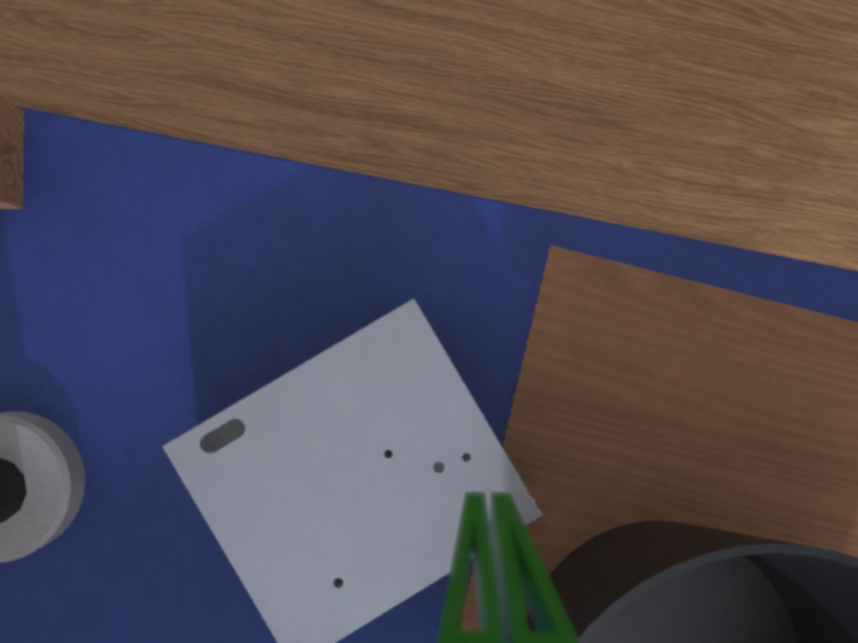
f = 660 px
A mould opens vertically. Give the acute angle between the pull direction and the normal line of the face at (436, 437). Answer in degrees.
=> 0
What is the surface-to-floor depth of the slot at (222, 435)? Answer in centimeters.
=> 1
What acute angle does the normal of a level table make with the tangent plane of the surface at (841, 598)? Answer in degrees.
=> 11
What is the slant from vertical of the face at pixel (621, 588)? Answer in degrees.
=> 10
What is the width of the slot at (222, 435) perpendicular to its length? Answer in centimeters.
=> 1
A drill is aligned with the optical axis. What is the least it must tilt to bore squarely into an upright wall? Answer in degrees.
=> 87
